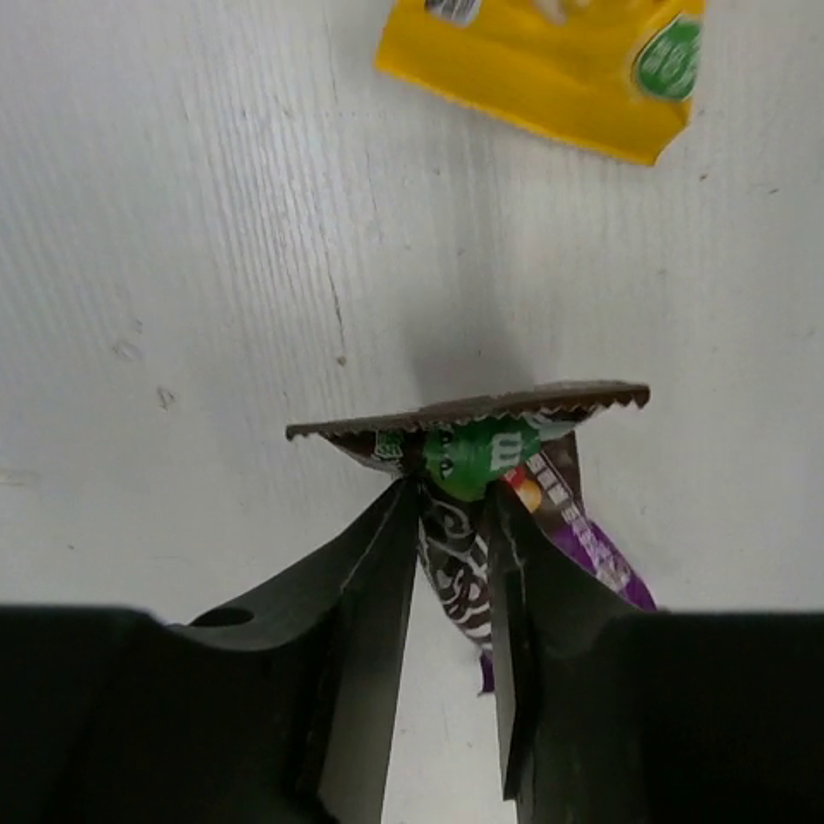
| the yellow packet lateral side | right |
| the yellow packet distance from viewpoint | 13 cm |
